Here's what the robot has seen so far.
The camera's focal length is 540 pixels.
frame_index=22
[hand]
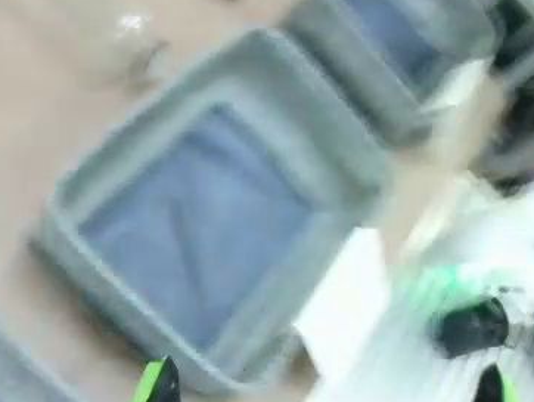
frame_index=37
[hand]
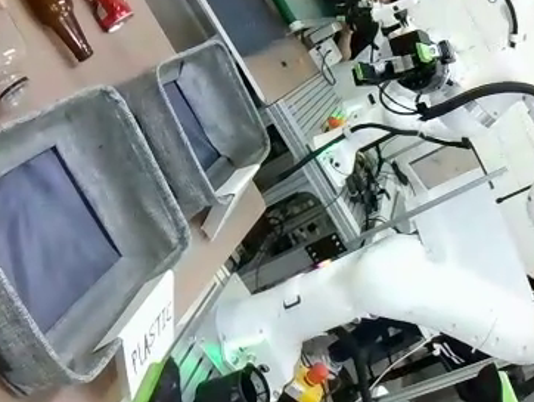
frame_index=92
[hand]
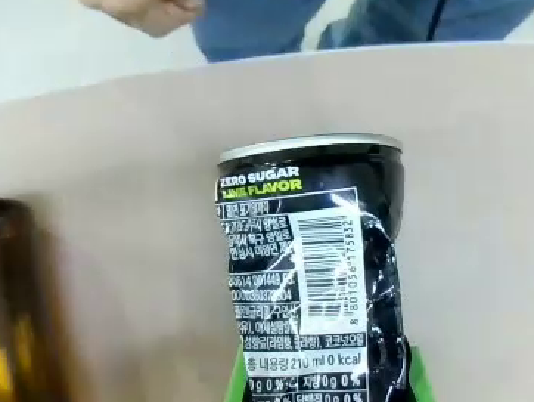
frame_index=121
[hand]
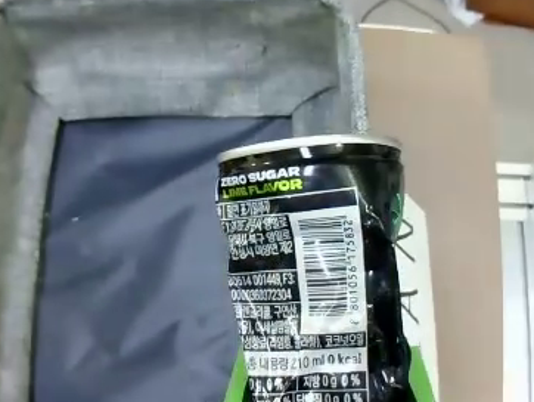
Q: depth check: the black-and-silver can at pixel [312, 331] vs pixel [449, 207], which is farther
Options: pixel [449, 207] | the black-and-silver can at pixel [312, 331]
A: pixel [449, 207]
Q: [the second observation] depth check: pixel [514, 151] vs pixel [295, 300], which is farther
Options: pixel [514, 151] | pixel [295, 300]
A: pixel [514, 151]
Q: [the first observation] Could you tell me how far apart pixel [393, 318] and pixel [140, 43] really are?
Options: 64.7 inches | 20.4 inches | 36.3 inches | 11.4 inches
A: 20.4 inches
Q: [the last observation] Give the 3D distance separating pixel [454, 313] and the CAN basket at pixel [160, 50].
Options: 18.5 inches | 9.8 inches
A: 9.8 inches
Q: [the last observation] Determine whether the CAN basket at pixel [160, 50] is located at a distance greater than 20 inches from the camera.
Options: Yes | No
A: No
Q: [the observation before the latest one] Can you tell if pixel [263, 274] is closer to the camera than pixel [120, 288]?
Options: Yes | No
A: Yes
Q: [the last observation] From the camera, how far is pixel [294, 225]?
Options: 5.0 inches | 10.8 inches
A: 5.0 inches
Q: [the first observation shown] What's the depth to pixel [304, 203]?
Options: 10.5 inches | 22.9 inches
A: 22.9 inches
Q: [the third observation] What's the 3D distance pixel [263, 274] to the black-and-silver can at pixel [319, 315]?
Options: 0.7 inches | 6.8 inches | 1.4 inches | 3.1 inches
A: 0.7 inches
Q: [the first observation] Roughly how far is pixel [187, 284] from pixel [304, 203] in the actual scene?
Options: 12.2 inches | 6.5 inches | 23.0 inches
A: 6.5 inches
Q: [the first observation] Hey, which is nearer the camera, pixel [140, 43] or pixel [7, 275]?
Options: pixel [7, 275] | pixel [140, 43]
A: pixel [7, 275]
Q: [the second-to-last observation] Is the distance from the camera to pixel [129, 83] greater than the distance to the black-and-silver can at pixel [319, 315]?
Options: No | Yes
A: Yes
